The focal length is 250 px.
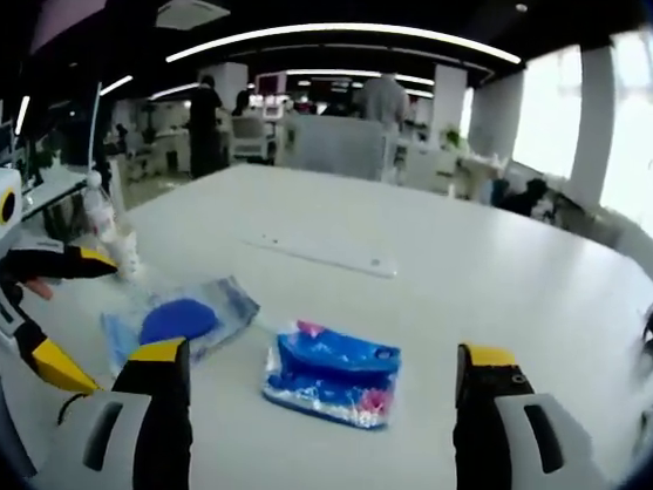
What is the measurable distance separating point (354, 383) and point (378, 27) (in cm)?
418.0

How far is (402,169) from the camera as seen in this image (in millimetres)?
2750

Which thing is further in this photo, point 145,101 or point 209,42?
point 145,101

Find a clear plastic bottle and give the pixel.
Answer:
(106, 228)

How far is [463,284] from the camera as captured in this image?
40.2cm

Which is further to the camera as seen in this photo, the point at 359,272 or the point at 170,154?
the point at 170,154

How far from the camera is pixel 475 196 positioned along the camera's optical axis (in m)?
3.150

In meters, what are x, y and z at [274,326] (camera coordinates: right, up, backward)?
(-0.065, -0.105, -0.303)

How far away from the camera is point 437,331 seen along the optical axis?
1.010ft

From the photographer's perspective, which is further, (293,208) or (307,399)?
(293,208)

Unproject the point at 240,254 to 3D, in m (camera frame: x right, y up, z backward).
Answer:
(-0.156, -0.019, -0.437)

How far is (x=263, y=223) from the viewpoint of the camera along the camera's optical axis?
555 mm

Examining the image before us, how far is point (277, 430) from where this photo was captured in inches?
7.22

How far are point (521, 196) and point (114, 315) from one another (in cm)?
260.4

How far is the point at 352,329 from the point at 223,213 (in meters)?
0.447

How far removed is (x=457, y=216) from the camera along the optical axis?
0.695 meters

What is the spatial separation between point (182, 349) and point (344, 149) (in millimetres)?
1225

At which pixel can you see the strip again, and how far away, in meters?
(327, 254), 0.457 meters

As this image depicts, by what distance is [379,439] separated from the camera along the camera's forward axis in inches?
7.12
